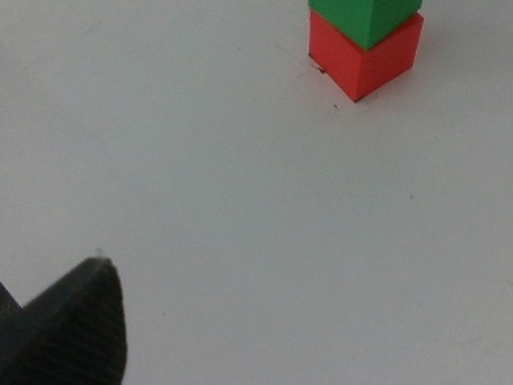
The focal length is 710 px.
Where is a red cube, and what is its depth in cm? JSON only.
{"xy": [361, 69], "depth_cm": 43.5}
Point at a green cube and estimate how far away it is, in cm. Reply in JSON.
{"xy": [361, 8], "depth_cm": 39.1}
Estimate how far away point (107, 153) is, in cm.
44.0
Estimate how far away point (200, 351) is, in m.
0.380
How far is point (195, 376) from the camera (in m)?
0.374
